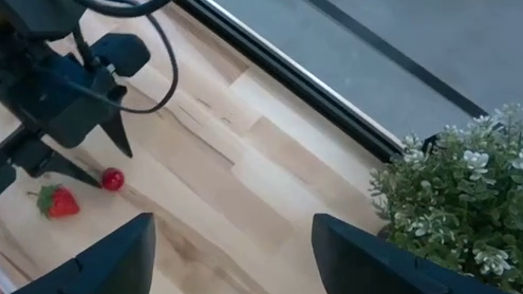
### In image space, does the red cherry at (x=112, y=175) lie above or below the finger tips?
Above.

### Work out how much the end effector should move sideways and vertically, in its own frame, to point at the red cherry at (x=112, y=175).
Left by 11.5 centimeters; down by 7.8 centimeters.

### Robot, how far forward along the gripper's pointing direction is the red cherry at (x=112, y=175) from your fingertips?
24.5 centimeters.

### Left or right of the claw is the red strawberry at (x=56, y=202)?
Left.

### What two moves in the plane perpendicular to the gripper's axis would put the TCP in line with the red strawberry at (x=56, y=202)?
Left by 15.9 centimeters; down by 9.0 centimeters.

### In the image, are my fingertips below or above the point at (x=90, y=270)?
Above.

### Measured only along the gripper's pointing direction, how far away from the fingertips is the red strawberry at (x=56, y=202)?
20.3 centimeters.

